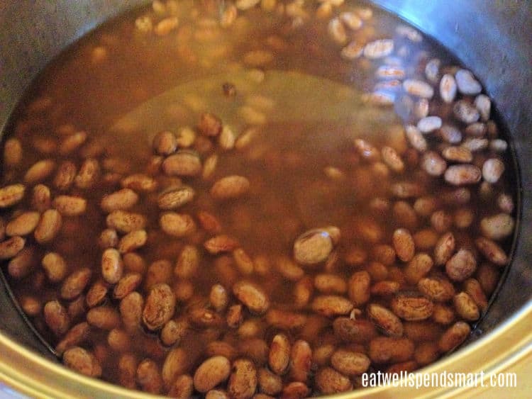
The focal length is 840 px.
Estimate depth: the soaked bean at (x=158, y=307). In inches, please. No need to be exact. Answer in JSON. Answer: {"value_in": 11}
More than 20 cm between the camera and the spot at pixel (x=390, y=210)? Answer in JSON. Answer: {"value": true}
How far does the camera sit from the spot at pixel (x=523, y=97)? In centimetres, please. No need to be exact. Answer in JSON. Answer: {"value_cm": 35}
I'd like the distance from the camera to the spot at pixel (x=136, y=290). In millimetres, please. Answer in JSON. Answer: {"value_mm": 289}
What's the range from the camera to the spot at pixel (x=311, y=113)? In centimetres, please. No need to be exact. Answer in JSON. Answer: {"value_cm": 35}
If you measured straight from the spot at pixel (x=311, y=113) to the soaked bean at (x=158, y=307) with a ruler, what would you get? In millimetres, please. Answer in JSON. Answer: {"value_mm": 112}
